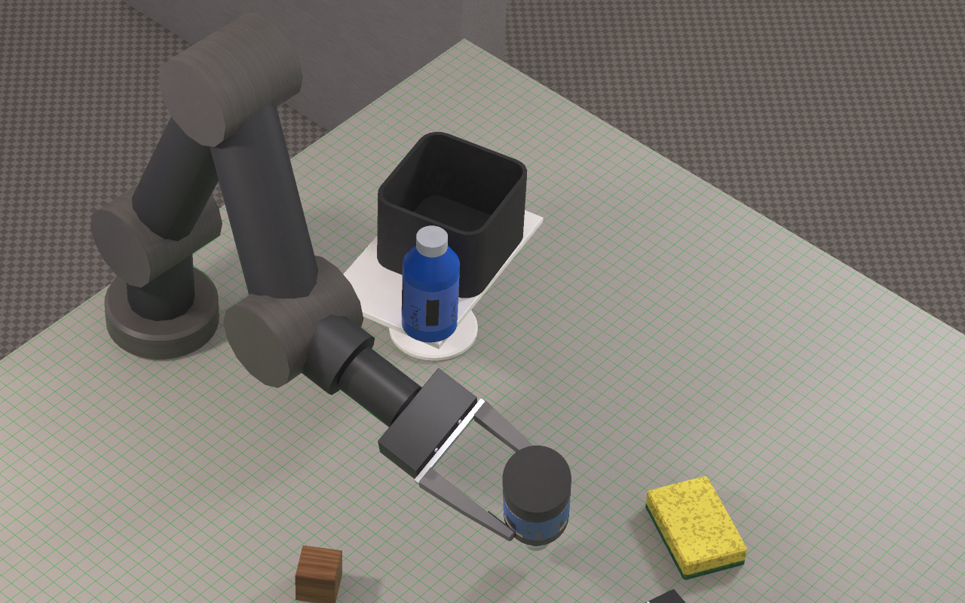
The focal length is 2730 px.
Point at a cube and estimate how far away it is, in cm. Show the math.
Location: (318, 574)
Edge pixels: (296, 572), (340, 578)
Span in pixels = sqrt((340 - 296)**2 + (578 - 572)**2) = 44 px
Physical span ~ 4.1 cm
Depth = focal length * physical span / span in pixels = 2730 * 4.1 / 44 = 254.4 cm
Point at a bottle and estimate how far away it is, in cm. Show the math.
Location: (537, 495)
Edge pixels: (503, 498), (570, 498)
Span in pixels = 570 - 503 = 67 px
Physical span ~ 5.8 cm
Depth = focal length * physical span / span in pixels = 2730 * 5.8 / 67 = 236.3 cm
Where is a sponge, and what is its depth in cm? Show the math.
Location: (695, 528)
Edge pixels: (664, 544), (726, 511)
Span in pixels = sqrt((726 - 664)**2 + (544 - 511)**2) = 70 px
Physical span ~ 6.9 cm
Depth = focal length * physical span / span in pixels = 2730 * 6.9 / 70 = 269.1 cm
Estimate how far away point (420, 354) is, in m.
2.778
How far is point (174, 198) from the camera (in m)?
2.600
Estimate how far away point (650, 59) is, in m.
4.294
